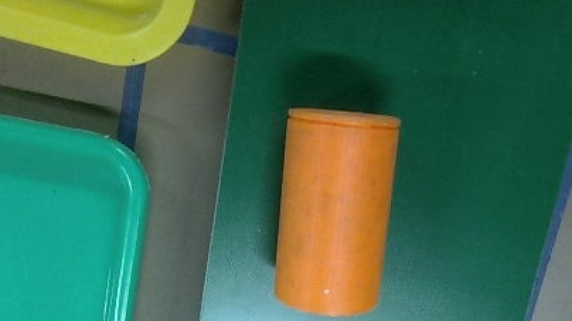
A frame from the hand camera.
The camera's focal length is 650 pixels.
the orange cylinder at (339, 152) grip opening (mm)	45
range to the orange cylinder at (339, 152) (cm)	24.7
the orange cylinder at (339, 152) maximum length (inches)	3.2
